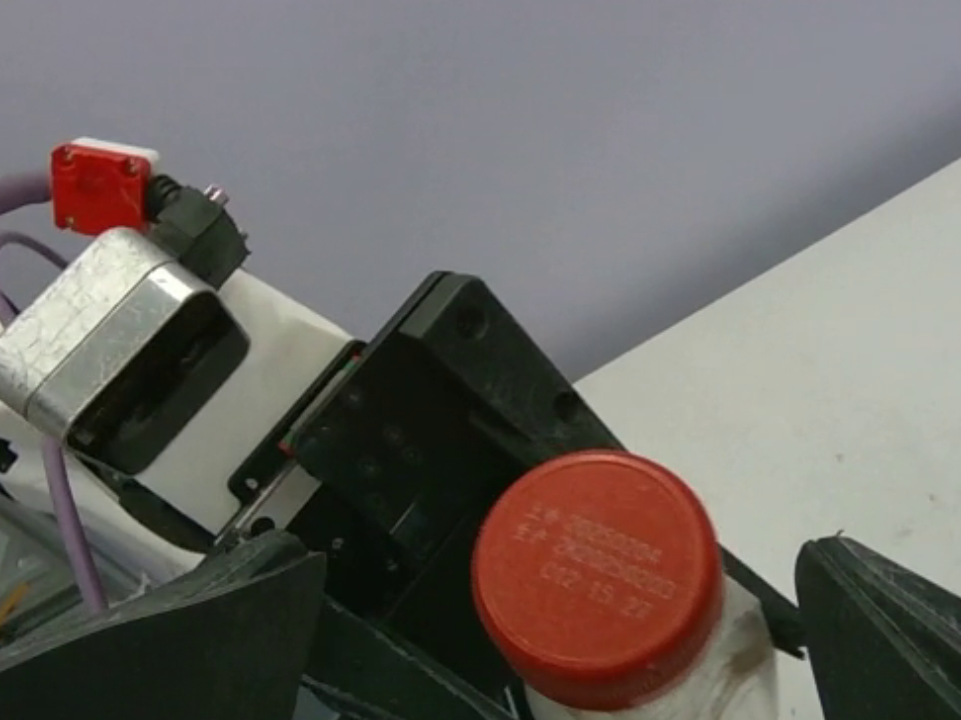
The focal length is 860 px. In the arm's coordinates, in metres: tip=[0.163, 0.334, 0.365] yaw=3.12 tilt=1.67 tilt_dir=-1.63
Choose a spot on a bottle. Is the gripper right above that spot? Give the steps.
Bottle: pixel (623, 624)
Where the gripper would land: (555, 550)
Gap right in the picture ≈ 0.013 m
Gap up in the picture ≈ -0.021 m
Picture right, in the arm's axes = (cos(yaw), sin(yaw)) = (cos(3.12), sin(3.12)) = (-1.000, 0.022)
Picture up, in the arm's axes = (-sin(yaw), cos(yaw)) = (-0.022, -1.000)
Move = gap right · picture right + gap up · picture up = 0.013 · (-1.000, 0.022) + (-0.021) · (-0.022, -1.000) = (-0.013, 0.021) m
Target = tip + move = (0.163, 0.334) + (-0.013, 0.021) = (0.150, 0.355) m
Length of the move = √((-0.013)² + 0.021²) = 0.025 m
Lined up (within 0.02 m)? 0.025 ≥ 0.02, so no
